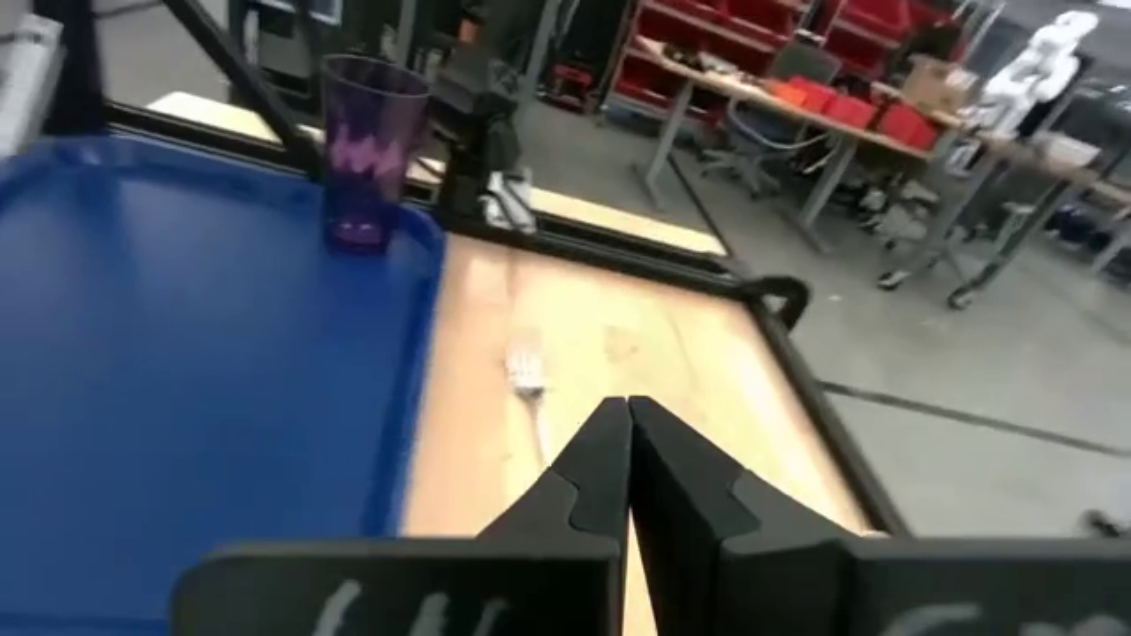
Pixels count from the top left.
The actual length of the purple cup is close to 16.5 cm.
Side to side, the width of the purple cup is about 7.4 cm.
